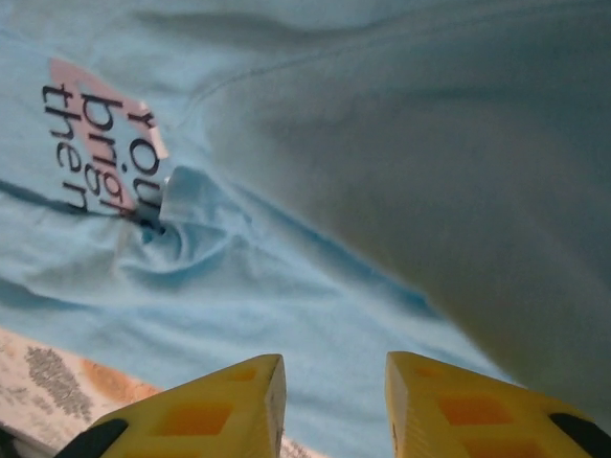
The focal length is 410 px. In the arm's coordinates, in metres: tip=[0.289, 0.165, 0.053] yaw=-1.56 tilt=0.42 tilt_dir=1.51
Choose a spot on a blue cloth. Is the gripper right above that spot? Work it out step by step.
Blue cloth: at (412, 149)
Going straight down, the gripper lands at: (367, 316)
Error right in the picture ≈ 0.010 m
Error up in the picture ≈ 0.048 m
Picture right, in the arm's axes = (cos(yaw), sin(yaw)) = (cos(-1.56), sin(-1.56)) = (0.011, -1.000)
Picture up, in the arm's axes = (-sin(yaw), cos(yaw)) = (1.000, 0.011)
Move = error right × picture right + error up × picture up = 0.010 × (0.011, -1.000) + 0.048 × (1.000, 0.011) = (0.048, -0.009) m
Goal = tip + move = (0.289, 0.165) + (0.048, -0.009) = (0.337, 0.156) m
Distance to move = √(0.048² + (-0.009)²) = 0.049 m
Lined up (within 0.02 m)? 0.049 ≥ 0.02, so no
